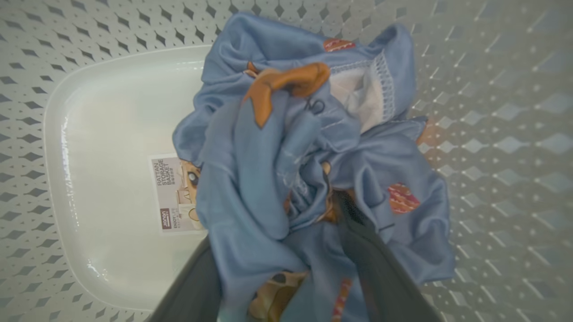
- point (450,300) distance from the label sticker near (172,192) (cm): 19
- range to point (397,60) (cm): 10
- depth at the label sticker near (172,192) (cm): 16
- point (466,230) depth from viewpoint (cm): 11
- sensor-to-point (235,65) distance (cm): 12
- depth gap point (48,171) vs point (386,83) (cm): 4
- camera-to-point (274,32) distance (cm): 12
